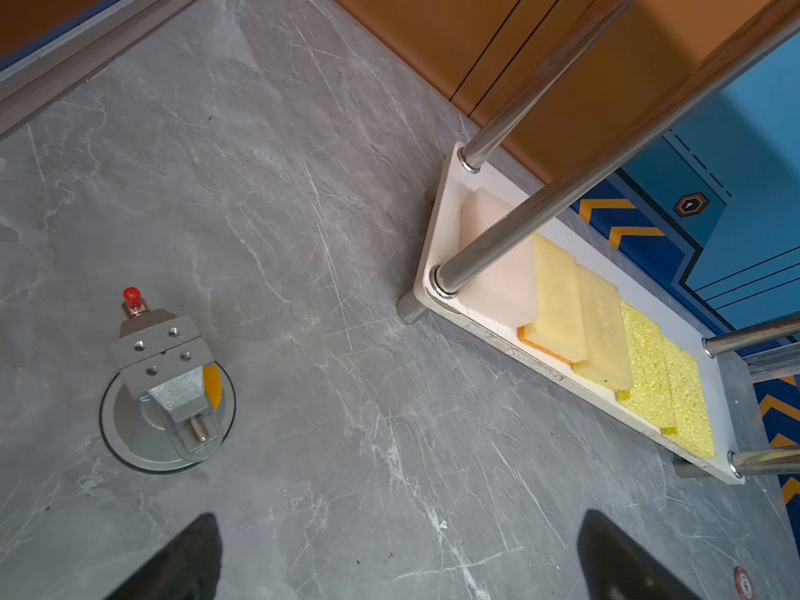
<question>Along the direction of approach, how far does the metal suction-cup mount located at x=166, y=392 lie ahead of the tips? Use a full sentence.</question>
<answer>Only counting the approach direction, the metal suction-cup mount located at x=166, y=392 is forward of the fingertip plane by 8.1 cm.</answer>
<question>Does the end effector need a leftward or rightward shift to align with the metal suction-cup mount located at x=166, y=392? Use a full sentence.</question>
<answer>The metal suction-cup mount located at x=166, y=392 is positioned to the gripper's left.</answer>
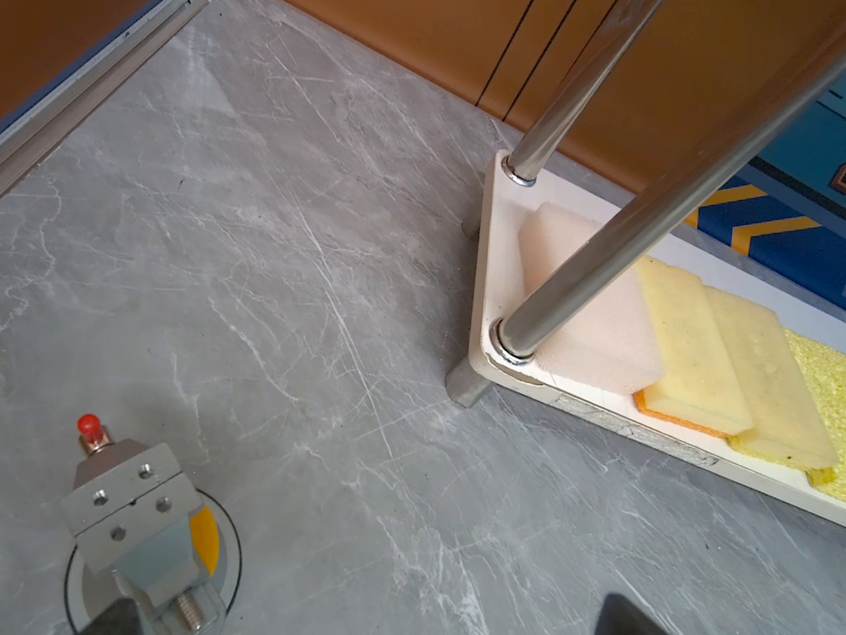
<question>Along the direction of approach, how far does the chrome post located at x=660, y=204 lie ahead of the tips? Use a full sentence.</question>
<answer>Only counting the approach direction, the chrome post located at x=660, y=204 is forward of the fingertip plane by 12.6 cm.</answer>
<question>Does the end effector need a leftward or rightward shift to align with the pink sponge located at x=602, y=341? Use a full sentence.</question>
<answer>The pink sponge located at x=602, y=341 is positioned to the gripper's right.</answer>
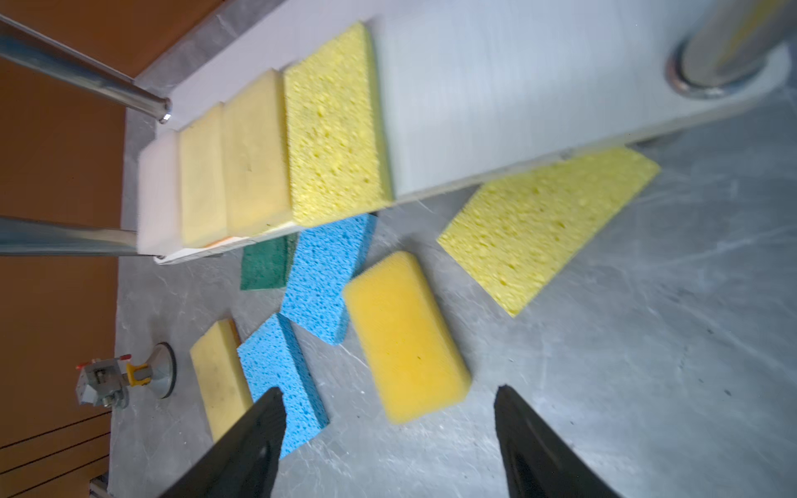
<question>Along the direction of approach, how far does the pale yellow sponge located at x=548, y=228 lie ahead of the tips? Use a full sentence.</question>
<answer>Only counting the approach direction, the pale yellow sponge located at x=548, y=228 is forward of the fingertip plane by 10.7 cm.</answer>
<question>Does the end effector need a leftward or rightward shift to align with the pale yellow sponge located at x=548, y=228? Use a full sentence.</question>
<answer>The pale yellow sponge located at x=548, y=228 is positioned to the gripper's right.</answer>
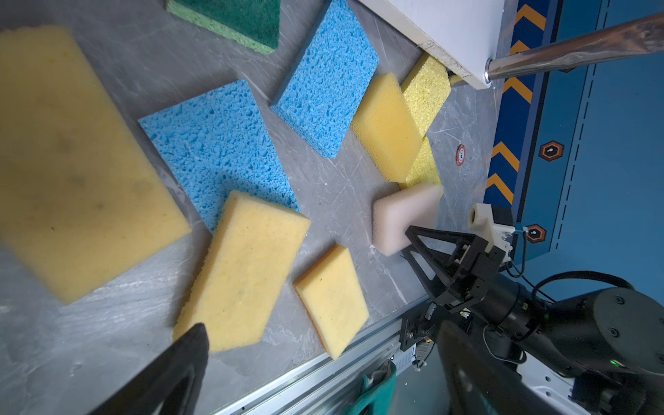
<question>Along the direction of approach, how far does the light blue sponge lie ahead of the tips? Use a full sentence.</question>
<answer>Only counting the approach direction, the light blue sponge is forward of the fingertip plane by 10.4 cm.</answer>
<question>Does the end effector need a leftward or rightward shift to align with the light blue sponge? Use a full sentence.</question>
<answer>The light blue sponge is positioned to the gripper's left.</answer>
